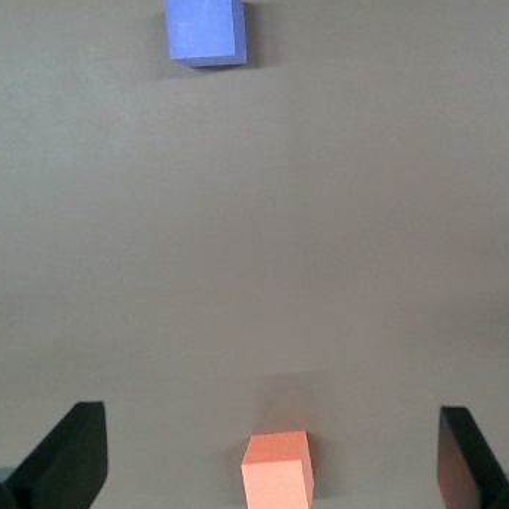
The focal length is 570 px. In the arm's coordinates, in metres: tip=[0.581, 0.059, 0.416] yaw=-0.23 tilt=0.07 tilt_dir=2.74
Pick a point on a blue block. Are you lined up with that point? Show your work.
Blue block: pixel (204, 16)
Spot straight below the gripper: (328, 226)
Error right in the image: about -0.105 m
Error up in the image: about 0.196 m
Image right, in the arm's axes = (cos(yaw), sin(yaw)) = (cos(-0.23), sin(-0.23)) = (0.974, -0.228)
Image up, in the arm's axes = (-sin(yaw), cos(yaw)) = (0.228, 0.974)
Move = error right * image right + error up * image up = -0.105 * (0.974, -0.228) + 0.196 * (0.228, 0.974) = (-0.058, 0.215) m
New position = tip + move = (0.581, 0.059) + (-0.058, 0.215) = (0.523, 0.274) m
Distance to move = sqrt((-0.058)^2 + 0.215^2) = 0.223 m
Lined up (within 0.02 m)? 0.223 >= 0.02, so no
